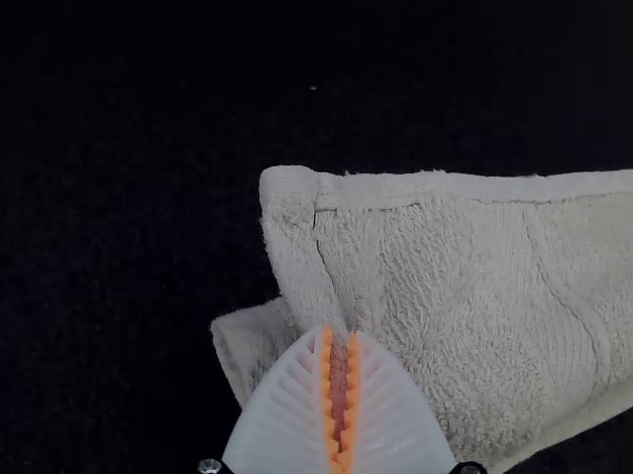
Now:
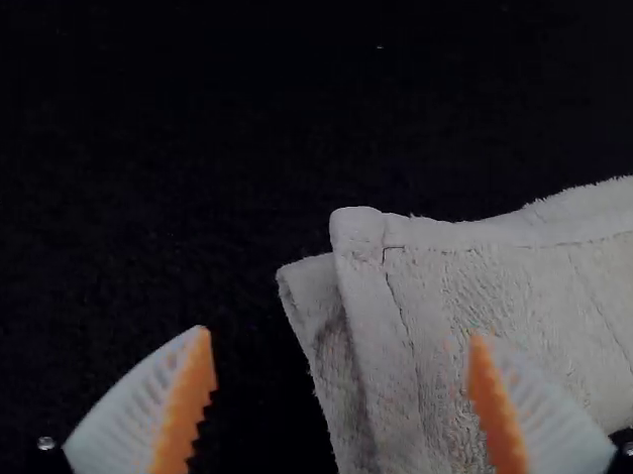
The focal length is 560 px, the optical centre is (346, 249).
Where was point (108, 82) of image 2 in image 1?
[49, 119]
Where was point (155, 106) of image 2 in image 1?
[94, 148]
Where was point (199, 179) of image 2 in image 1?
[136, 228]
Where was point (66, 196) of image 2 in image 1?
[13, 241]
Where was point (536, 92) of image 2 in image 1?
[465, 133]
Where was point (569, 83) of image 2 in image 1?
[500, 122]
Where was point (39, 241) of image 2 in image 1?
out of view
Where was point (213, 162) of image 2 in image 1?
[149, 211]
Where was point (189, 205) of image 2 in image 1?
[127, 255]
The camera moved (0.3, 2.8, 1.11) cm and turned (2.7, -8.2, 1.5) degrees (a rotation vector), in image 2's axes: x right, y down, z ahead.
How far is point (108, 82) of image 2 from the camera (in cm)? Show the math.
In image 1: (49, 119)
Lens distortion: too large to triangulate
Depth: about 20.3 cm
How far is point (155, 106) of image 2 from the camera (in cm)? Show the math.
In image 1: (94, 148)
Lens distortion: too large to triangulate
Depth: about 20.1 cm
